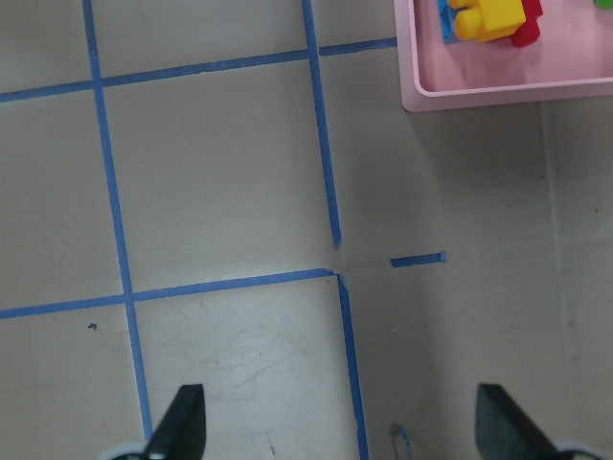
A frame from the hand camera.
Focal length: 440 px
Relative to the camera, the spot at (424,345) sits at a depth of 50 cm.
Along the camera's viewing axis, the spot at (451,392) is 50 cm out.
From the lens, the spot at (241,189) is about 49 cm away.
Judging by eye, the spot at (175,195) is 49 cm from the camera.
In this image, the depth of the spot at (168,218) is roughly 49 cm.
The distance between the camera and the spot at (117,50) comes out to 49 cm.
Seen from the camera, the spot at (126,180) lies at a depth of 49 cm.
